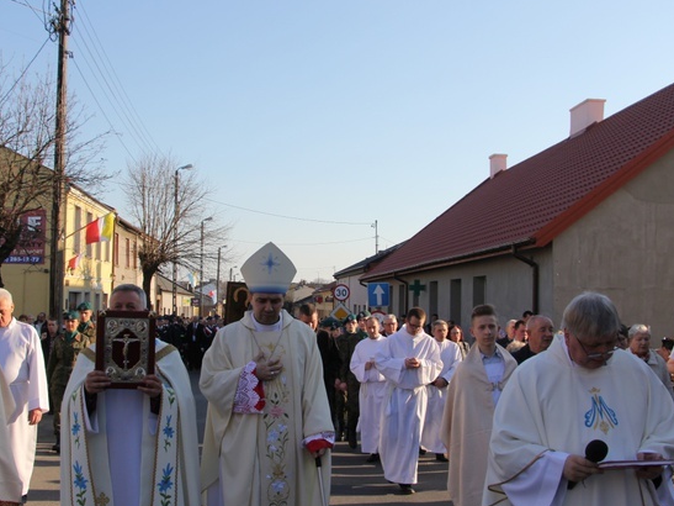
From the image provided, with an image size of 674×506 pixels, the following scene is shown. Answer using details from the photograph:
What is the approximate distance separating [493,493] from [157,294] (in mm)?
52714

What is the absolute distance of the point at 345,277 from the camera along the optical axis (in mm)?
53091

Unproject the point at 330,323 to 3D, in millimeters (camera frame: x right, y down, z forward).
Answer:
(-112, 1258, 14639)

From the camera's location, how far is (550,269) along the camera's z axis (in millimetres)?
17549

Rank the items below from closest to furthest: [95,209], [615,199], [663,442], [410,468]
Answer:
[663,442] < [410,468] < [615,199] < [95,209]

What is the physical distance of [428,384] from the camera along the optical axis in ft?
33.8

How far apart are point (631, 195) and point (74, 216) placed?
2566cm

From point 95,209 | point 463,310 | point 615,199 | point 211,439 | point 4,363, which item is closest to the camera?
point 211,439

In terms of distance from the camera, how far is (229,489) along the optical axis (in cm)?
526

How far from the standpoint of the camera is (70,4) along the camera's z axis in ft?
60.9

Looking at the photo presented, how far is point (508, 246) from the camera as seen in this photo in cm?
1909

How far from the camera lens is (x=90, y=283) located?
1504 inches

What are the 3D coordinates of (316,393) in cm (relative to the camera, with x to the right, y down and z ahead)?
(-14, 94, 553)

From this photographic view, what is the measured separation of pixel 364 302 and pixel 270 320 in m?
41.7

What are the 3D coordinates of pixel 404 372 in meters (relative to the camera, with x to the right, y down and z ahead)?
(0.82, 1.44, 10.02)

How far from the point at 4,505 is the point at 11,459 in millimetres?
297

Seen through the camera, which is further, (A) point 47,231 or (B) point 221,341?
(A) point 47,231

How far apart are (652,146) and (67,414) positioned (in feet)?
50.9

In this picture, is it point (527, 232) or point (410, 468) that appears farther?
point (527, 232)

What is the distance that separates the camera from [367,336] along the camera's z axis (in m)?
12.7

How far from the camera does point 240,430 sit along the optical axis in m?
5.34

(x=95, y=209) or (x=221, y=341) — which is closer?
(x=221, y=341)

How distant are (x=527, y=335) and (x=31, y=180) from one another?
14117 mm
